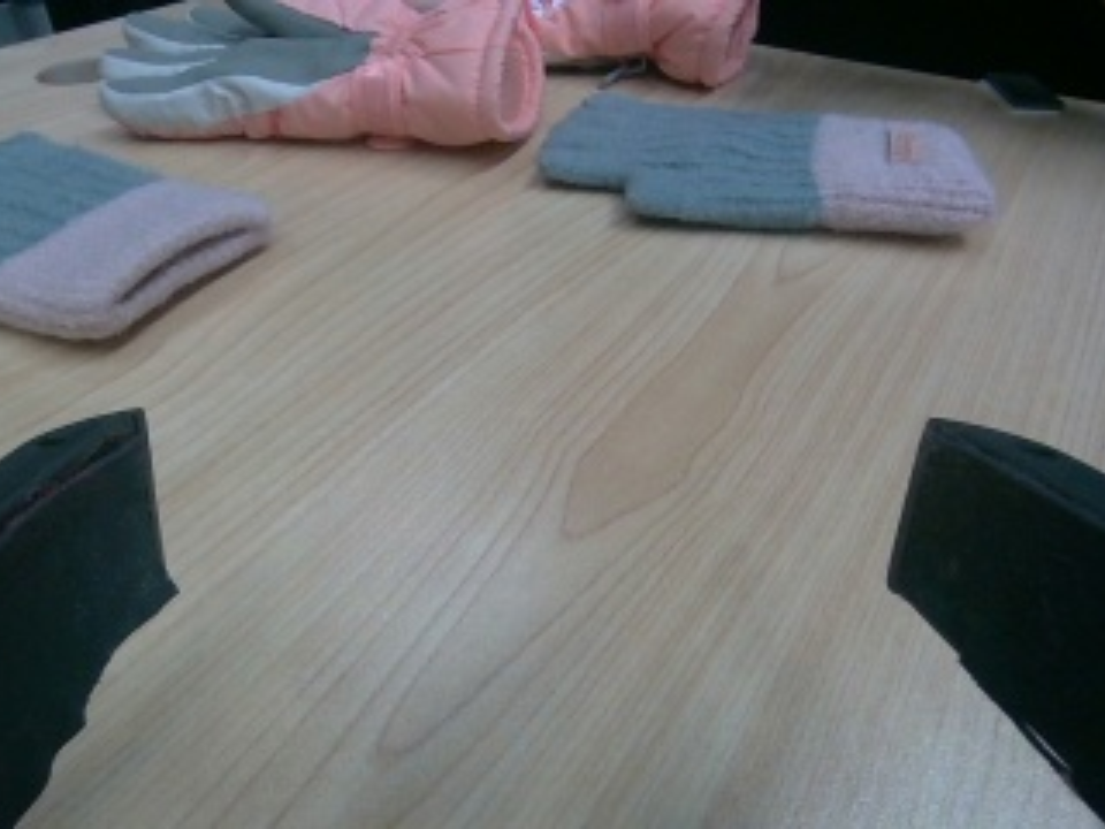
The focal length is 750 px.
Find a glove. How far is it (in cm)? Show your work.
Location: (764, 170)
Endpoints: (544, 148), (987, 189)
Size in the image = √((987 − 544)² + (189 − 148)²) = 445 px
Physical size ≈ 15.2 cm
Depth = focal length × physical size / size in the image = 750 × 15.2 / 445 = 25.6 cm
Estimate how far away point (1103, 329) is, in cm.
21.3
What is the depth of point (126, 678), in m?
0.137
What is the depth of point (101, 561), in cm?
7.7
